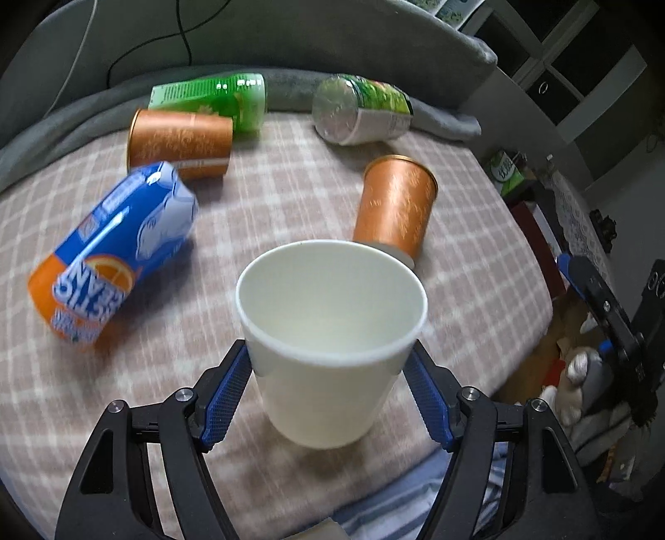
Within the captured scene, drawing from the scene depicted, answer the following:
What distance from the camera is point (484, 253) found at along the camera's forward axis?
28.5 cm

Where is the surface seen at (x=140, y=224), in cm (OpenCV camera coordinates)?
(-10.4, -2.9, 11.1)

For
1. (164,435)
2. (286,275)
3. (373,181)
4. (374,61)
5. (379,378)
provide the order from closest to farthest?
(164,435)
(379,378)
(286,275)
(373,181)
(374,61)

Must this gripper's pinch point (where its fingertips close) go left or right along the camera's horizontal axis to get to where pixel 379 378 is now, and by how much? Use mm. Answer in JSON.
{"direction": "right", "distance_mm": 19}

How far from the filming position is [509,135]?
49.9cm

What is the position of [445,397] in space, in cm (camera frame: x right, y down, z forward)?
(3.9, 4.0, 7.2)

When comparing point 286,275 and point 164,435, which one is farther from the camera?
point 286,275

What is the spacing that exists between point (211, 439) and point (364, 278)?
0.09m

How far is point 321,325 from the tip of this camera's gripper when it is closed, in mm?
10

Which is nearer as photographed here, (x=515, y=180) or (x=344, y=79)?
(x=344, y=79)

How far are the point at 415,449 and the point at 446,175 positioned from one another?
0.35 meters

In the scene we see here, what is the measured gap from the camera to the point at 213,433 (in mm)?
65

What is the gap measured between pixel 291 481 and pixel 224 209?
0.21 meters

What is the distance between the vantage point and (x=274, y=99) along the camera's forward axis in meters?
0.24

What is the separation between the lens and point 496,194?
365 mm

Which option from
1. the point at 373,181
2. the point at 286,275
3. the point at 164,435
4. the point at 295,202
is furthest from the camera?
the point at 295,202

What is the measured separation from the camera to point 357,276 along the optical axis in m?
0.12

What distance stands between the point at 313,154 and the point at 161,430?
0.27 metres

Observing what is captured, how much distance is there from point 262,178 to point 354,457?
0.24 metres

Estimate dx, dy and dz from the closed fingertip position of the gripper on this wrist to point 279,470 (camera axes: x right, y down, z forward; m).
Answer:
(-0.032, 0.093, 0.000)

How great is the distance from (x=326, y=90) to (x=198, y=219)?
18.8 centimetres

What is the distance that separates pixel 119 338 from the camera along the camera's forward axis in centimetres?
12.8

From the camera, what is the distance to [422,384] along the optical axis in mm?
87

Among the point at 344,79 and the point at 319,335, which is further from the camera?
the point at 344,79

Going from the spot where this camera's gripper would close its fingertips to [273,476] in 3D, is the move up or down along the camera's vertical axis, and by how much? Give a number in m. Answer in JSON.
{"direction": "down", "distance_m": 0.097}

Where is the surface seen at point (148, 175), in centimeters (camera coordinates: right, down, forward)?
(-10.6, -6.0, 11.4)

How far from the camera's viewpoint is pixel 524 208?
57.7 centimetres
